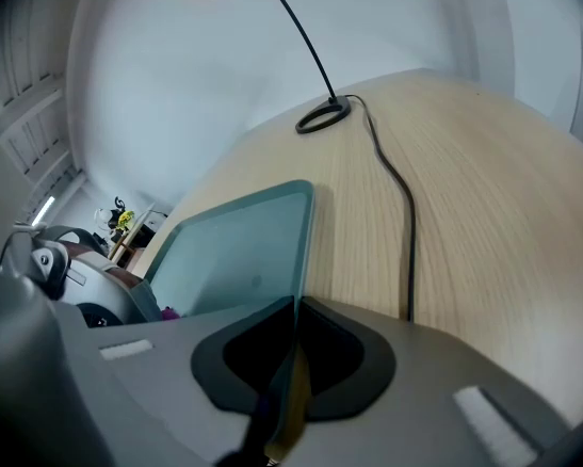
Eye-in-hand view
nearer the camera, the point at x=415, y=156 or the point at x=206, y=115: The point at x=415, y=156.
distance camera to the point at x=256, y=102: 68.1 cm.
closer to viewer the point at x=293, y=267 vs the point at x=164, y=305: The point at x=293, y=267.
